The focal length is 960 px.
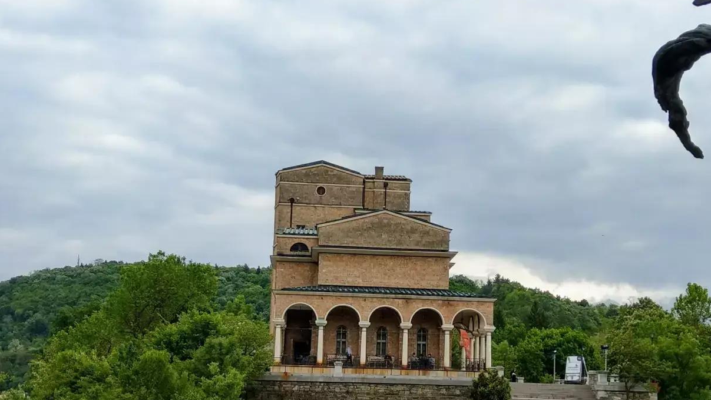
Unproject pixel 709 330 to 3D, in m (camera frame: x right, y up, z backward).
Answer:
(18.33, -6.74, -48.34)

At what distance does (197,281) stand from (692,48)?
43.0 meters

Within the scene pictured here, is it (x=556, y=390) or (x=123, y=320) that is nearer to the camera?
(x=556, y=390)

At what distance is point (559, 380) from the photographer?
61.8 metres

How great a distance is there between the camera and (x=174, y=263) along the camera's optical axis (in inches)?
2003

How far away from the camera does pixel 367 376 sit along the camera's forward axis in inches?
1471

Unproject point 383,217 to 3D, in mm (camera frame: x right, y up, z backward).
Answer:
(1432, -882, -48322)

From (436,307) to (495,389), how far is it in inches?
442

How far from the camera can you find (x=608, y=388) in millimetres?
36958

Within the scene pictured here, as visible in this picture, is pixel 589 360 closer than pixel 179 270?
No

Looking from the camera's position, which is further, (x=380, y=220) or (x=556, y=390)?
(x=380, y=220)

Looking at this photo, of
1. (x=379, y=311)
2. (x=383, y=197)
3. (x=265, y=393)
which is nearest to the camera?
(x=265, y=393)

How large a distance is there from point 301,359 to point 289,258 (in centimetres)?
791

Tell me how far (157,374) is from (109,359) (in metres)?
4.26

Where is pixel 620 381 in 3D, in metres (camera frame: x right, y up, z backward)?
(10.50, -7.18, -37.09)

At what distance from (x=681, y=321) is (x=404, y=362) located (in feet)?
60.4

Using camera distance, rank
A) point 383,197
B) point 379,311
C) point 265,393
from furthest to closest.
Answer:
point 383,197
point 379,311
point 265,393

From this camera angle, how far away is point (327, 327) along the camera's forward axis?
45617mm

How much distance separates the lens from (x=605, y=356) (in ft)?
127

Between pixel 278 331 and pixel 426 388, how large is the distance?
32.1 feet

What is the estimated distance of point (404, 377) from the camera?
1469 inches

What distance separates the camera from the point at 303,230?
183 feet

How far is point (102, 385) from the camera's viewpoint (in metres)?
29.1
